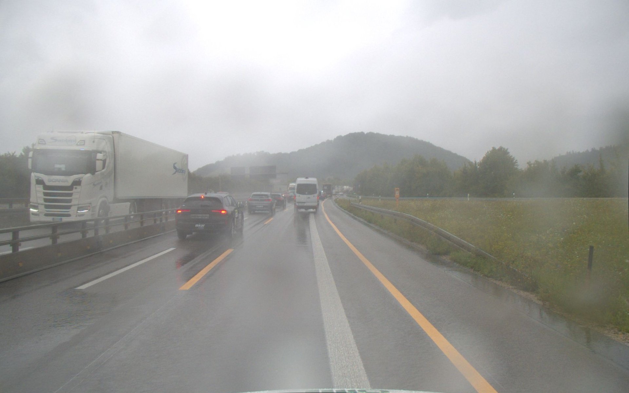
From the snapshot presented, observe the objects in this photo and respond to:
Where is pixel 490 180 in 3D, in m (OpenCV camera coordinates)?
(23.42, -1.72, 72.58)

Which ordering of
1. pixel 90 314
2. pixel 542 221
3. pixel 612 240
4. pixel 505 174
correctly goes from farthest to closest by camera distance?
pixel 505 174 → pixel 542 221 → pixel 612 240 → pixel 90 314

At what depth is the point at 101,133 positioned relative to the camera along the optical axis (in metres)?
23.5

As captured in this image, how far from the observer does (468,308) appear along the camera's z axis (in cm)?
711

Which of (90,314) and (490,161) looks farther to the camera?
(490,161)

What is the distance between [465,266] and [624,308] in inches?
197

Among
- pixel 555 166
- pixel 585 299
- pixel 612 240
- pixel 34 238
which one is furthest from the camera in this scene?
pixel 555 166

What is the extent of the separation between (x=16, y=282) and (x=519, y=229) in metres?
19.0

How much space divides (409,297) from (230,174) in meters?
9.46

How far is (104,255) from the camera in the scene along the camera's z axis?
40.9 feet

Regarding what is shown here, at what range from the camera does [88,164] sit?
23.9m

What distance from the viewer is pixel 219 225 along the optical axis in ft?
52.7

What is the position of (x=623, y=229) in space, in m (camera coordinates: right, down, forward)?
(11.01, 1.25, 19.18)

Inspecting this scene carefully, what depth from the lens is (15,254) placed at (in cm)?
931

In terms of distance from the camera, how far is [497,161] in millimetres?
71850

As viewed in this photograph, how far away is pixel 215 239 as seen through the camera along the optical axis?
16.0 metres

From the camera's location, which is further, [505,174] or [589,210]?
[505,174]

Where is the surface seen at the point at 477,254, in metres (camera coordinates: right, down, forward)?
(3.52, 1.30, 11.78)

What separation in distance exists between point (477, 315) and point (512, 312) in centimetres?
53

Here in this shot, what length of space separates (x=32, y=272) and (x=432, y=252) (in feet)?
31.2

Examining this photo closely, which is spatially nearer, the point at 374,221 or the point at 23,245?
the point at 23,245

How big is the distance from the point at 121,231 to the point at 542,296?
1084 cm

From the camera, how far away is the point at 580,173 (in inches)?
2373
